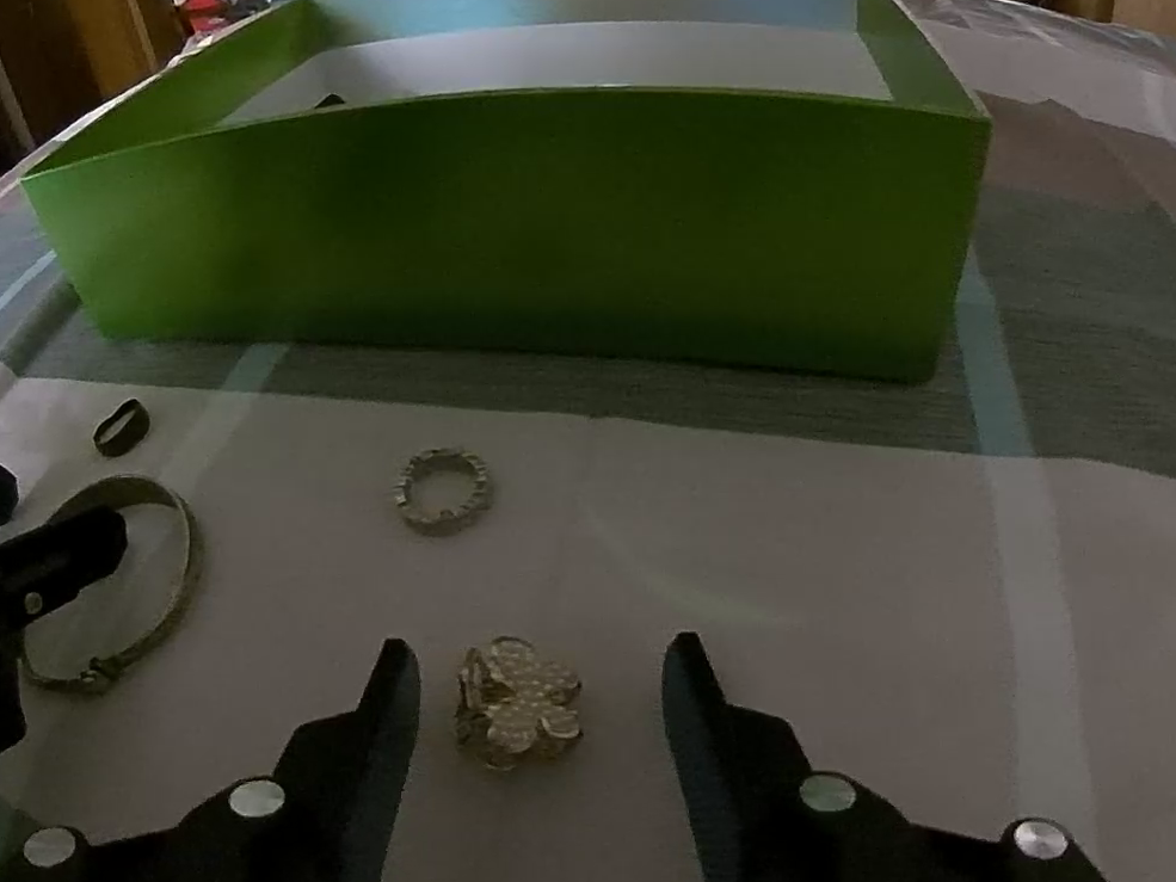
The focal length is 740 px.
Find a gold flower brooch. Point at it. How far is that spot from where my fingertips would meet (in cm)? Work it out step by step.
Where the fingertips would meet: at (552, 674), depth: about 12.9 cm
Gold flower brooch: at (518, 705), depth: about 12.4 cm
Forward = object depth - fingertip depth = 12.4 - 12.9 = -0.5 cm
Right of the fingertips: about -0.6 cm
Down from the fingertips: about 0.4 cm
Total distance = sqrt(forward^2 + right^2 + down^2) = sqrt((-0.5)^2 + (-0.6)^2 + 0.4^2) = 0.9 cm
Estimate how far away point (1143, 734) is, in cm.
10.3
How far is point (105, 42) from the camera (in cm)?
250.6
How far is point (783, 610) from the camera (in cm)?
13.8
